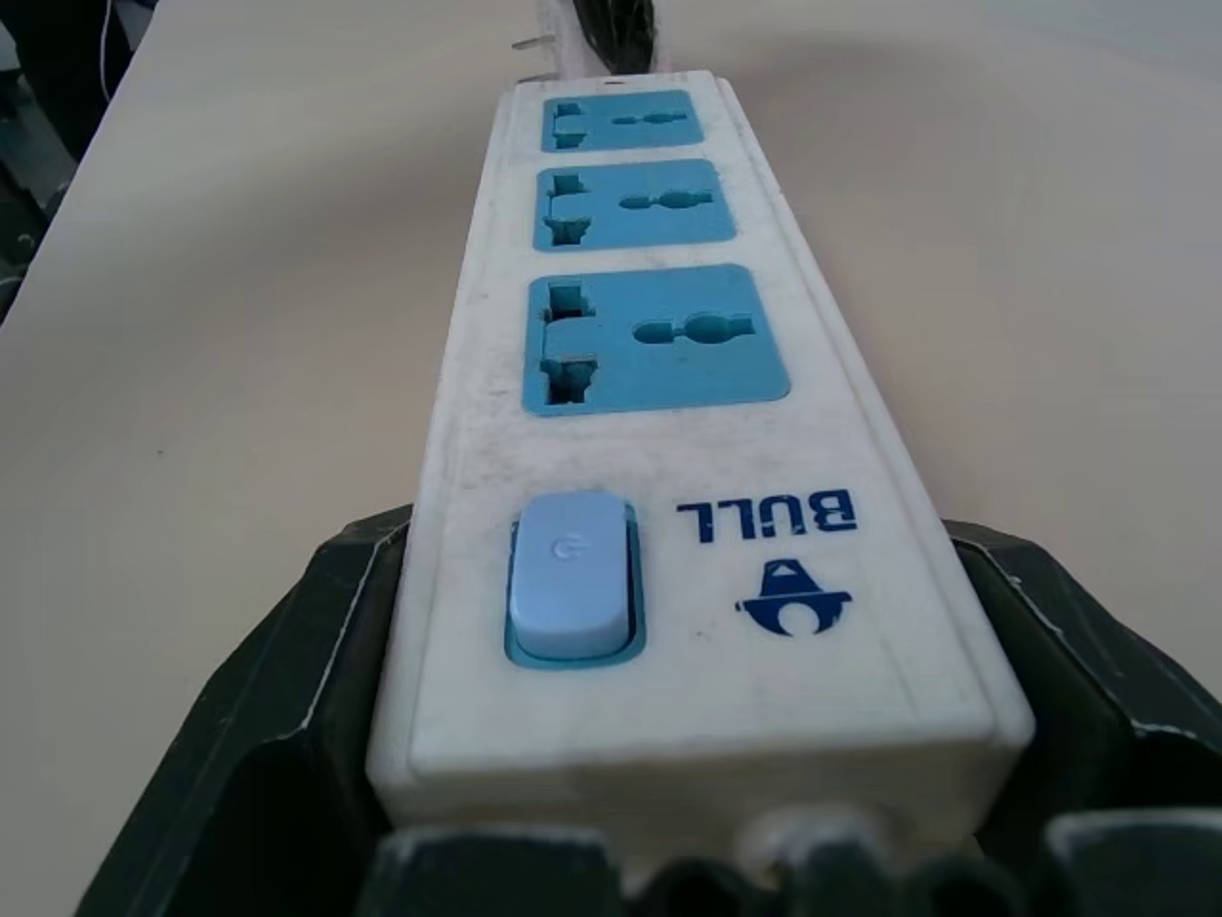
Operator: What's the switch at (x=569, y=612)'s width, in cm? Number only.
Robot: 1.0
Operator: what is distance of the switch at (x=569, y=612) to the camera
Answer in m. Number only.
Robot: 0.065
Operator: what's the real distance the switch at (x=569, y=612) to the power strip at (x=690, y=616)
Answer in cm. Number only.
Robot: 1.1
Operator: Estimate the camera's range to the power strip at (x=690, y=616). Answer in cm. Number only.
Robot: 6.7
